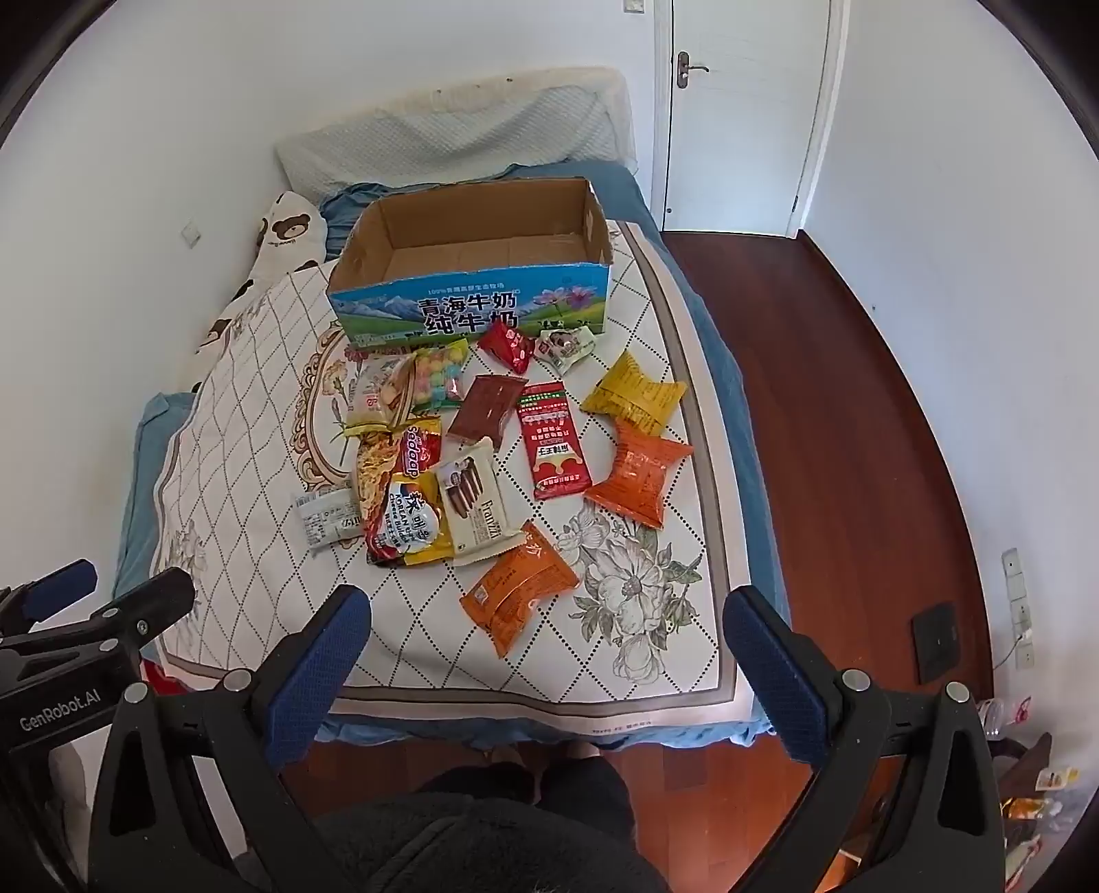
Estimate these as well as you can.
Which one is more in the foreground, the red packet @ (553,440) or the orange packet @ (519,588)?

The orange packet, by the look of it.

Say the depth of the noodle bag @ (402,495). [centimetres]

Somewhere near 36 centimetres.

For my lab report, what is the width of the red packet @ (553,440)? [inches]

Just about 2 inches.

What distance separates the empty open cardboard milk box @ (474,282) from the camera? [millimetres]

360 millimetres or so.

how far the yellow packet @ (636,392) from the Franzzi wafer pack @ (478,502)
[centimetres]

The distance is about 17 centimetres.

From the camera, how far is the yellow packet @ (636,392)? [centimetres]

The depth is 36 centimetres.

